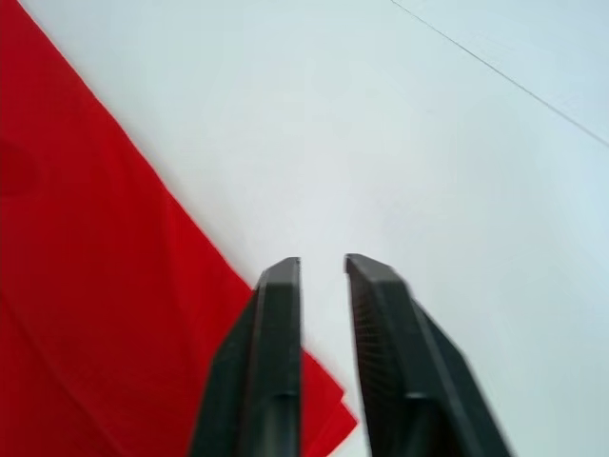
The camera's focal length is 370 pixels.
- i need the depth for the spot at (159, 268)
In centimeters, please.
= 17.9
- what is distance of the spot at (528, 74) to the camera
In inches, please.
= 10.2
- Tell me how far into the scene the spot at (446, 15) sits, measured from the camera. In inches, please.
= 10.8
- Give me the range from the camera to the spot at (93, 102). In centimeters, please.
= 20.8
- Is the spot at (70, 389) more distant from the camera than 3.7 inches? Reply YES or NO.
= YES.
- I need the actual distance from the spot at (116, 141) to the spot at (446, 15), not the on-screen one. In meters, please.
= 0.246
